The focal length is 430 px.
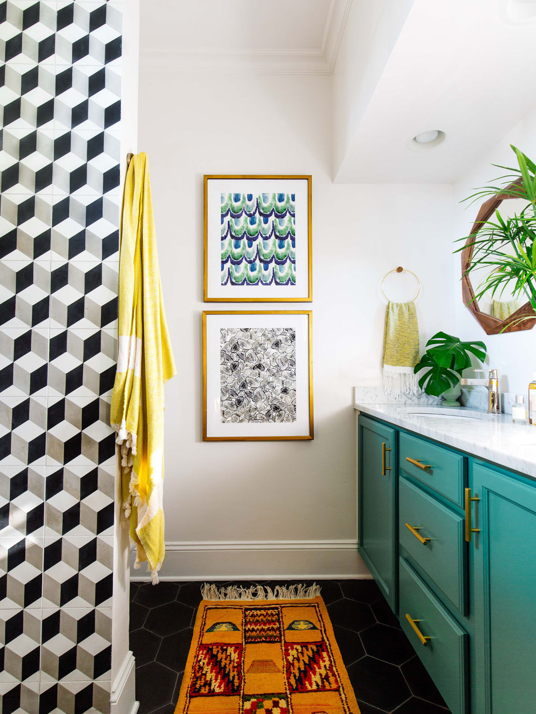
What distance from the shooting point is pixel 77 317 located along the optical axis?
1.34 metres

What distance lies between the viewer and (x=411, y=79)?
152cm

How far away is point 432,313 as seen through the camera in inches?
95.6

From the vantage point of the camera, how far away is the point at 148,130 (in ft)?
7.86

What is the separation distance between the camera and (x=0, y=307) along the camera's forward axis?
4.37ft

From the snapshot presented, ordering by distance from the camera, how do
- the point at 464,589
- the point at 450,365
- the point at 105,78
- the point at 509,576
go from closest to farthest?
the point at 509,576
the point at 464,589
the point at 105,78
the point at 450,365

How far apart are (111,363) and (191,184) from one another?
1439 mm

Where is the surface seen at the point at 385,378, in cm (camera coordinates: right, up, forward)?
(66, -12, 239)

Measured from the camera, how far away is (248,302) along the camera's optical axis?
2363mm

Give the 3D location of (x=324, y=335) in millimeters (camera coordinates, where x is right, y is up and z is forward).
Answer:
(322, 121, 2404)

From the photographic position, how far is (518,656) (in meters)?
0.92

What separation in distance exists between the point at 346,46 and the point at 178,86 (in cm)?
94

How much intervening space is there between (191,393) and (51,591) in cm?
120

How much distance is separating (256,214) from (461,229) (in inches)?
44.7

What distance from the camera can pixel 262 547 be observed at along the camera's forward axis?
92.1 inches

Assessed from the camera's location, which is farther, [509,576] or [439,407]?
[439,407]

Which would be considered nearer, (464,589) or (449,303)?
(464,589)

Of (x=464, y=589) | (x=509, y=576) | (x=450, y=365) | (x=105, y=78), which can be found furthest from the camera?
(x=450, y=365)

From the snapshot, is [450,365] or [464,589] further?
[450,365]

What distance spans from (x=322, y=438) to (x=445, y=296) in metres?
1.07

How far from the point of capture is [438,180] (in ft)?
7.82

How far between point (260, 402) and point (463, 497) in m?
1.34

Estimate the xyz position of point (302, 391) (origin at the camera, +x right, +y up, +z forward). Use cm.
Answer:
(19, -19, 238)
